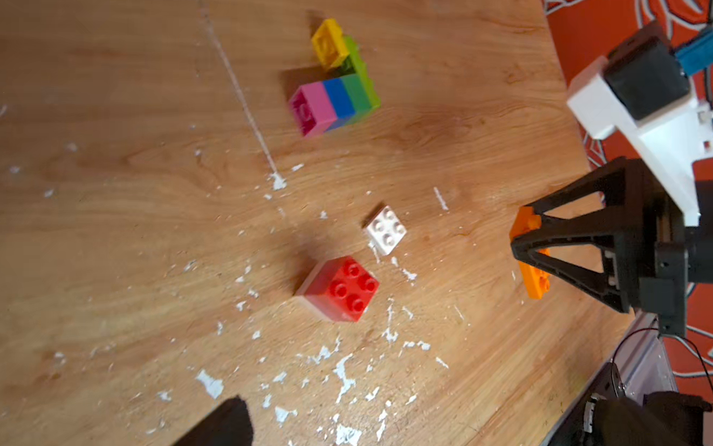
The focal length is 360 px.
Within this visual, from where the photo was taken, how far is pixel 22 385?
227 mm

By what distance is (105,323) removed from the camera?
24.5 centimetres

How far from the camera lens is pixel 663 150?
0.152 meters

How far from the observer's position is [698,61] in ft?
0.450

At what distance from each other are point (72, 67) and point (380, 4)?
10.84 inches

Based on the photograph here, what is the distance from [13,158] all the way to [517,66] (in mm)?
540

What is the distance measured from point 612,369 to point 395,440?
15.51 inches

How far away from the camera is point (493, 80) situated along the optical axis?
0.473 meters

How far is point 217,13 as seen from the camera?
307 mm

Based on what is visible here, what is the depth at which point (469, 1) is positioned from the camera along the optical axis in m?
0.474

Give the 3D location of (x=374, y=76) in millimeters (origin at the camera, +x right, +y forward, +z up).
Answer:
(21, 372, 141)

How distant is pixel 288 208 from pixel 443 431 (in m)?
0.240

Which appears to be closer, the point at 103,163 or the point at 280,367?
the point at 103,163

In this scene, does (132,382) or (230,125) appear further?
(230,125)

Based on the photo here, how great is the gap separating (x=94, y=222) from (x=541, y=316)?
45.1cm

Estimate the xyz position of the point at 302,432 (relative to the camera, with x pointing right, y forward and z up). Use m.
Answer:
(-0.036, 0.284, -0.143)

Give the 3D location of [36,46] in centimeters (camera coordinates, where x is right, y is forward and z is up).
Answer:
(-18.4, 25.3, 9.8)

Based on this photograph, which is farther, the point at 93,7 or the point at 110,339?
the point at 93,7

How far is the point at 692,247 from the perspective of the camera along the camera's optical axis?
17.4 centimetres

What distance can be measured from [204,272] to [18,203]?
0.097m

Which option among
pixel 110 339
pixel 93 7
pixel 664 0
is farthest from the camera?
pixel 664 0

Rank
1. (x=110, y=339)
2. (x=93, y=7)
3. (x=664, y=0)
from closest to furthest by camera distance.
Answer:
1. (x=110, y=339)
2. (x=93, y=7)
3. (x=664, y=0)

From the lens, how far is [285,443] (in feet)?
0.911
